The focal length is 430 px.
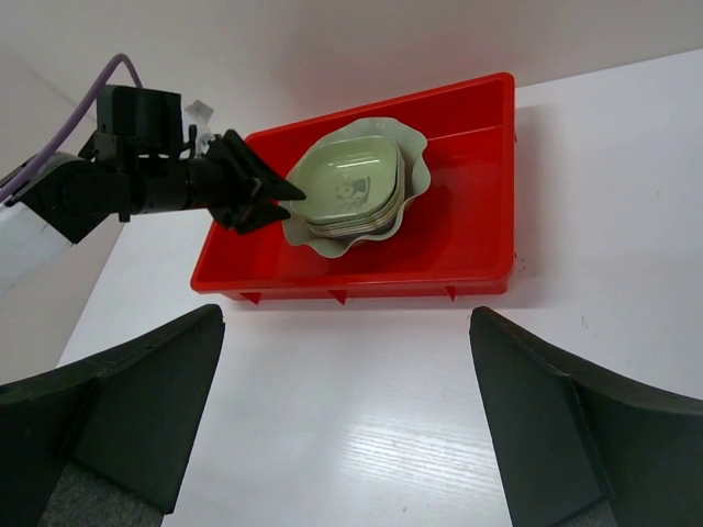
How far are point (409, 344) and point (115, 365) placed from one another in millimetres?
434

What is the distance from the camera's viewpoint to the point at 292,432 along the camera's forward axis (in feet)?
1.69

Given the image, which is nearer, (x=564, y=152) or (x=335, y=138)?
(x=564, y=152)

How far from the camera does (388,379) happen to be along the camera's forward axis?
0.49 meters

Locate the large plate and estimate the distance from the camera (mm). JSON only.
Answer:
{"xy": [412, 165], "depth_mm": 559}

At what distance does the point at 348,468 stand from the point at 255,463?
126 mm

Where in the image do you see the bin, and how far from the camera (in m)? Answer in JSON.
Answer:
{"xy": [461, 220], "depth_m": 0.551}

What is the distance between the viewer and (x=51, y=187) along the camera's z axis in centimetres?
33.8

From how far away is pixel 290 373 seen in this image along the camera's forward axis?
555mm

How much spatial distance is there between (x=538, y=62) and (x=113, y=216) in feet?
2.76

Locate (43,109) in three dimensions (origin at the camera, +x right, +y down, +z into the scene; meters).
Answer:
(-0.589, -0.280, 0.790)

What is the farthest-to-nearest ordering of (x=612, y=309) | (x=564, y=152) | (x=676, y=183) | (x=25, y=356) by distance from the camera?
(x=25, y=356)
(x=564, y=152)
(x=676, y=183)
(x=612, y=309)

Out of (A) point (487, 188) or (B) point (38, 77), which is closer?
(A) point (487, 188)

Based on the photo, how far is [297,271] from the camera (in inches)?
24.92

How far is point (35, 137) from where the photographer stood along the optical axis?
2.547 feet

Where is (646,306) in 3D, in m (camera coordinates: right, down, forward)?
(0.277, 0.045, 0.415)

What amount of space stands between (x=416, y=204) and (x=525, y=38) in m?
0.26

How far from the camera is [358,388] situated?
50.4 cm

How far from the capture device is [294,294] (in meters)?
0.58
